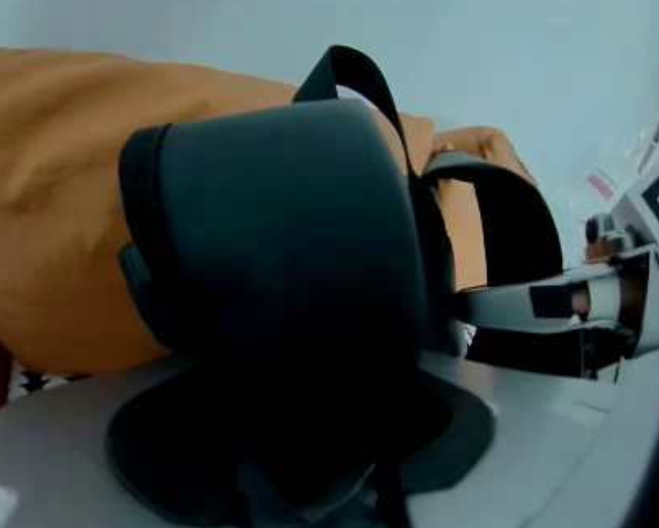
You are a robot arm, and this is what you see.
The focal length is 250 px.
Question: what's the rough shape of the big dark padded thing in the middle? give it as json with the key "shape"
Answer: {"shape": "cylinder"}

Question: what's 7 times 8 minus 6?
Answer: it's 50

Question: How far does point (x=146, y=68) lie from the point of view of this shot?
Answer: ~122 millimeters.

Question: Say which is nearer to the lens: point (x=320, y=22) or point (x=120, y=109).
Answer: Point (x=120, y=109).

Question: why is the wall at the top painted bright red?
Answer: it isn't red, it's pale bluish-grey

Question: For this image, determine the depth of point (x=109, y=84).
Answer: ~103 millimeters.

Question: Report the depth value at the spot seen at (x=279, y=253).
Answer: ~58 millimeters.

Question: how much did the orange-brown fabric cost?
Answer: i can't tell its price from a photo.

